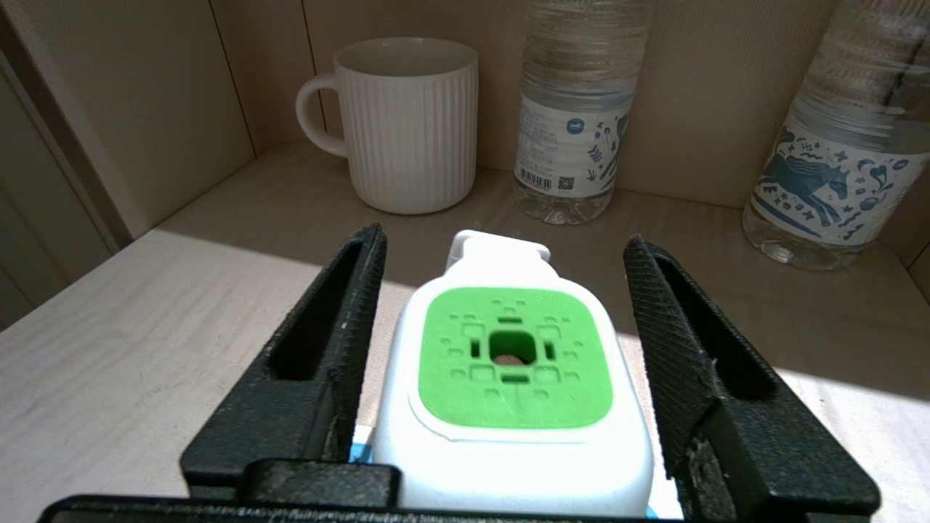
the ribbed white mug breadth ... 12.6cm.
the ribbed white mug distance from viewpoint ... 28.2cm.
